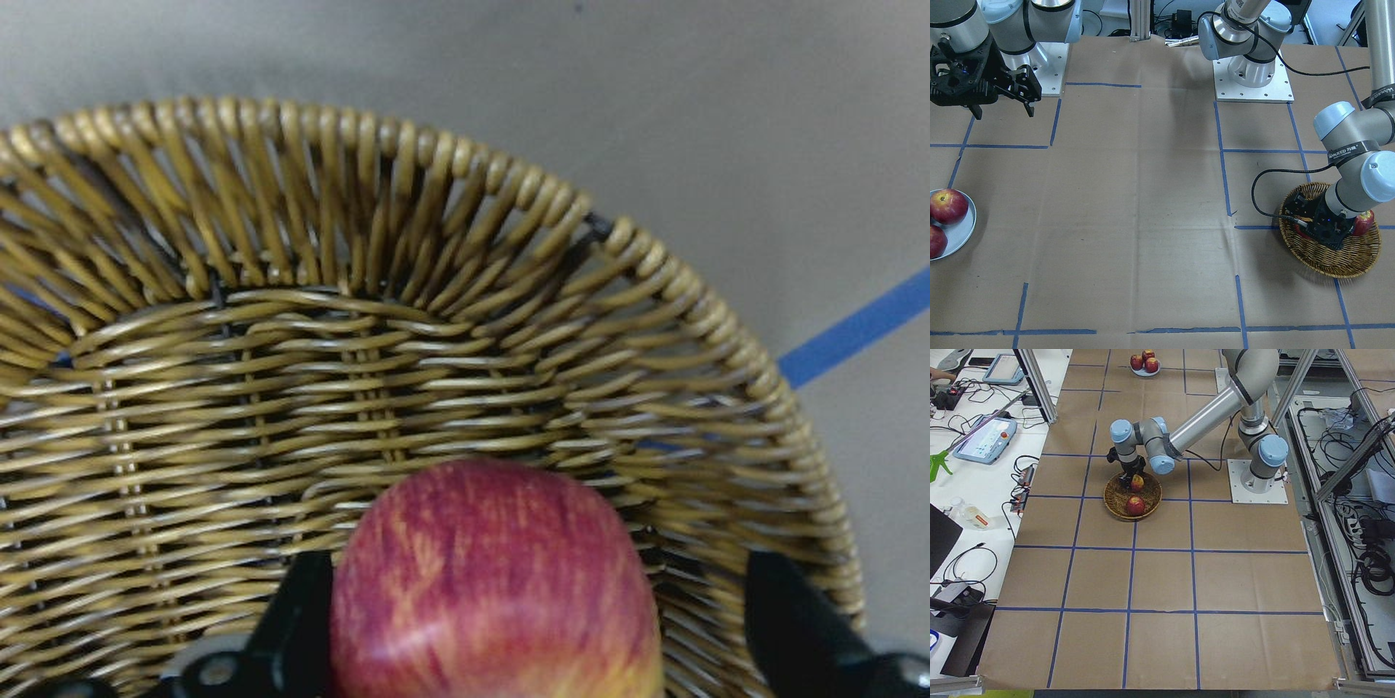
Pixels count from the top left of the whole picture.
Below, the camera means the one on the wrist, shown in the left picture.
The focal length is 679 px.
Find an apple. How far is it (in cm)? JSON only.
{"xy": [495, 582], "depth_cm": 11.3}
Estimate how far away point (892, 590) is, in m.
0.205
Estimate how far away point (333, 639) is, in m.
0.122
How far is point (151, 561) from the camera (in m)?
0.178
